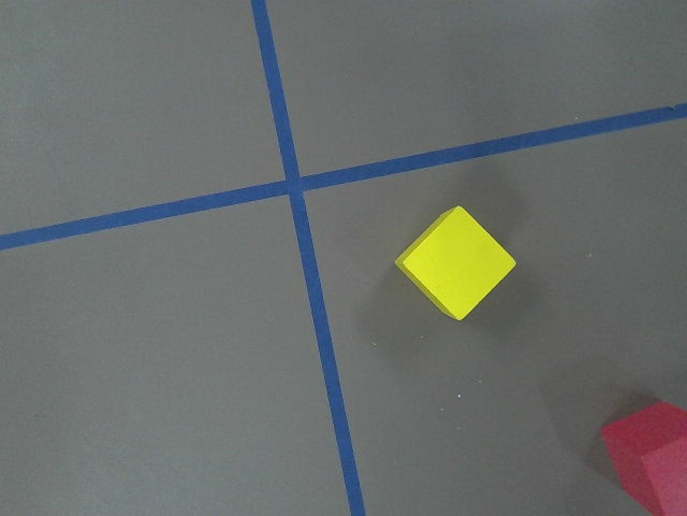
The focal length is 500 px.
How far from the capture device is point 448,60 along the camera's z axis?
34.3 centimetres

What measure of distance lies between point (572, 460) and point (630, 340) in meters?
0.09

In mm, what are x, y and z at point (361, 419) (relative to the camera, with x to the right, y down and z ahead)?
(12, 111, 345)

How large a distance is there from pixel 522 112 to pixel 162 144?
0.814 ft

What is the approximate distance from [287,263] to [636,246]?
0.795 feet

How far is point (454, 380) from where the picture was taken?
1.135ft

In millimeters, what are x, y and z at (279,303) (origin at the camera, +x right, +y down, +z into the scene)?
(-44, 30, 343)

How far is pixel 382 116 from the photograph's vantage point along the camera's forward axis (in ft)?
1.12

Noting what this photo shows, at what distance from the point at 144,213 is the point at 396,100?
0.621 ft

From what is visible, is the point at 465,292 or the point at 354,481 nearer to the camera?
the point at 465,292

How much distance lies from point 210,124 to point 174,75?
41 millimetres

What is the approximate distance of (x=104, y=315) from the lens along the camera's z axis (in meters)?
0.34

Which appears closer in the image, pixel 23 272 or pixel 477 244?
pixel 477 244

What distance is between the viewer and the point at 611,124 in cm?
34.4

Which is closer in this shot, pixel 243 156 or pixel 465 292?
pixel 465 292

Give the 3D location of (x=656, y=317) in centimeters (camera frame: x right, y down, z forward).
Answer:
(21.8, 4.0, 34.6)

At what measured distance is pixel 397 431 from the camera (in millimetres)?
346

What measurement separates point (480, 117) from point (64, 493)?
0.39 m

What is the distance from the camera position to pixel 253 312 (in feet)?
1.13

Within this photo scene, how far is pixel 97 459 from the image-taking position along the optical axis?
343 mm

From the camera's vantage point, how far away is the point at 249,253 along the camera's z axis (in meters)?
0.34
